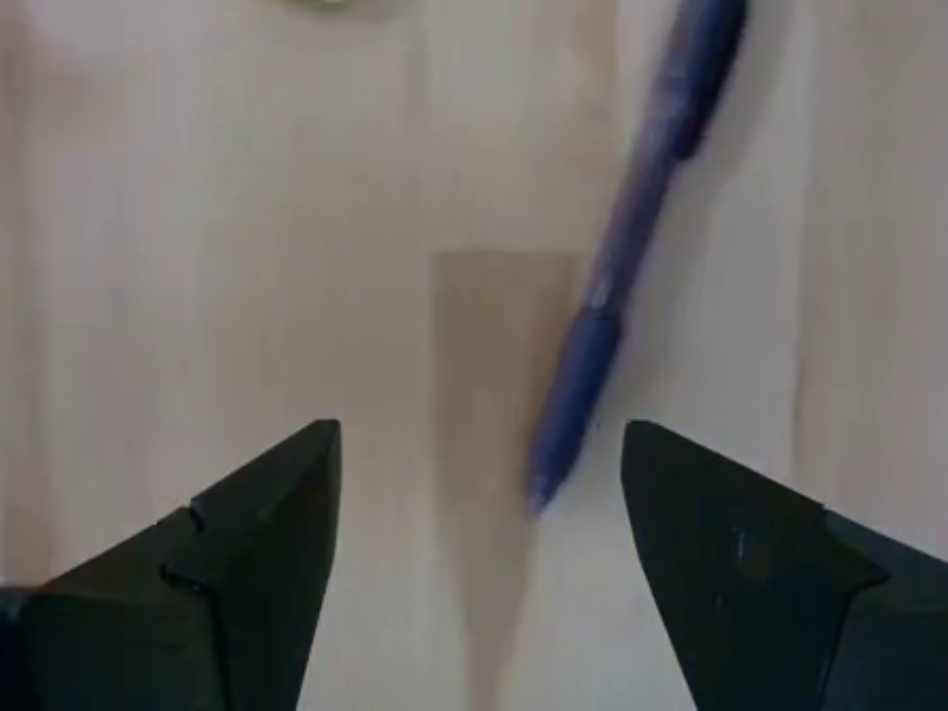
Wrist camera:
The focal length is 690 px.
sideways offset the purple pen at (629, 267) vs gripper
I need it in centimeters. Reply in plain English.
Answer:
Measured left/right from the fingertips, the purple pen at (629, 267) sits 3.2 cm right.
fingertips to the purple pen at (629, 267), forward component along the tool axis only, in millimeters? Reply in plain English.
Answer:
Looking down the gripper's axis, the fingertips are behind the purple pen at (629, 267) by 49 mm.
